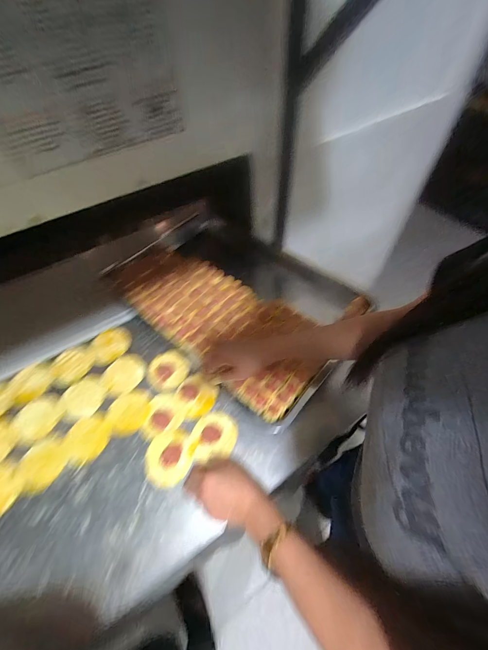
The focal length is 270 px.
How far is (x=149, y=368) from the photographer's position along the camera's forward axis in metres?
0.580

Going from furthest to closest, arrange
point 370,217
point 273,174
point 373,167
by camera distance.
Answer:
point 370,217
point 373,167
point 273,174

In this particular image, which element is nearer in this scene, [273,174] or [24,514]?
[24,514]

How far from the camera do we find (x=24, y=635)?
1.433 ft

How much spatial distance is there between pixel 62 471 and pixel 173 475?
19.6 cm

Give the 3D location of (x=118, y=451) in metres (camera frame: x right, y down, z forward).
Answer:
(-0.229, 0.230, 0.495)

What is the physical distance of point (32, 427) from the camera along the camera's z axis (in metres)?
0.515

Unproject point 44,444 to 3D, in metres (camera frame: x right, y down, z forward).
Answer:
(-0.367, 0.221, 0.500)

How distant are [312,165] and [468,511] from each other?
2.485 feet

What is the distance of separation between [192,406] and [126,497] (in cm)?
17.8

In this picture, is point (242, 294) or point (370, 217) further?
point (370, 217)

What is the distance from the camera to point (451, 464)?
0.531 ft

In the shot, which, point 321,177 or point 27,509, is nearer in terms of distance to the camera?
point 27,509

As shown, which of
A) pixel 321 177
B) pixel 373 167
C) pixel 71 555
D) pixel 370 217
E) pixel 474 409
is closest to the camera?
pixel 474 409

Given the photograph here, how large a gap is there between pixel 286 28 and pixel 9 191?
482 millimetres

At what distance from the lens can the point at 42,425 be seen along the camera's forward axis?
0.518 metres

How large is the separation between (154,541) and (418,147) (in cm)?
122.1

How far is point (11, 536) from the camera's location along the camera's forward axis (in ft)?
1.386

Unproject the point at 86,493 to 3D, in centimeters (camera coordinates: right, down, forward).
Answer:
(-26.5, 28.4, 45.8)

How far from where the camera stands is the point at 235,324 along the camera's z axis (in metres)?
0.608

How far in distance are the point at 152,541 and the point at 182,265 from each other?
1.884 ft

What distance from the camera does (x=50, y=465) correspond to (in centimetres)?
47.9

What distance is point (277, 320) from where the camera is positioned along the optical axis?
607 mm
